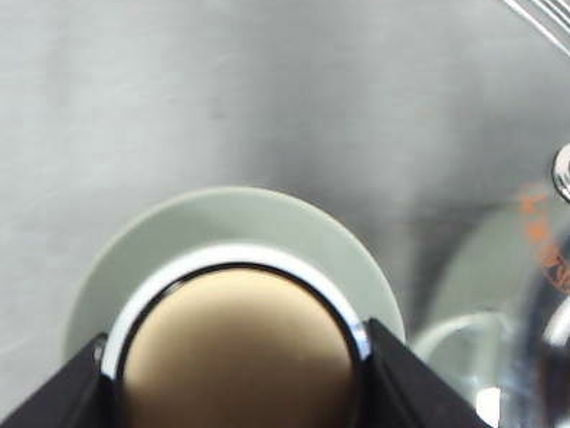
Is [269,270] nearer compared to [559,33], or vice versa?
[269,270]

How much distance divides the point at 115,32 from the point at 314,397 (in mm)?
375

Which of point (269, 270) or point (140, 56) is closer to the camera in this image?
point (269, 270)

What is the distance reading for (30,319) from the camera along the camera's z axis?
1.312 ft

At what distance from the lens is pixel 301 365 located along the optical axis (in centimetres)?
10.8

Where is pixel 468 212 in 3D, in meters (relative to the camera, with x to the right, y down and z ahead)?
(0.114, -0.001, 0.416)

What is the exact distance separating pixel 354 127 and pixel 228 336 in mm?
330

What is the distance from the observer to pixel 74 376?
103mm

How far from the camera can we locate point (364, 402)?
0.11m

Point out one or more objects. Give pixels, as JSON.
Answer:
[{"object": "glass lid", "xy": [203, 87]}]

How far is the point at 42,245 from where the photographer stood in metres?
0.41

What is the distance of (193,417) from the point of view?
105 mm

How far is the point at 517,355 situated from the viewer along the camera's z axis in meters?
0.27

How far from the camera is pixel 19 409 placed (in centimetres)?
9.3

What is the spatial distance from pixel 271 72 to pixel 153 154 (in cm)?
9.5

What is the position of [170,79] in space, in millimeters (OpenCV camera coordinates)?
(-76, -89, 425)

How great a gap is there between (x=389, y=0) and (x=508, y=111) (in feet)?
0.35

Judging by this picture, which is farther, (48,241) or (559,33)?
(48,241)
